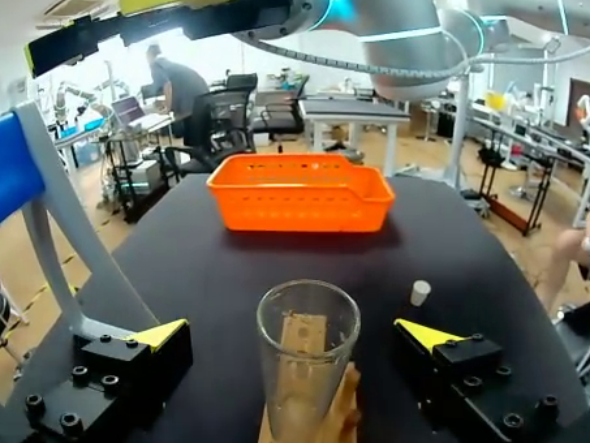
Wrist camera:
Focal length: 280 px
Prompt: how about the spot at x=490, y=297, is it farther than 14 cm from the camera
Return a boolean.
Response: True

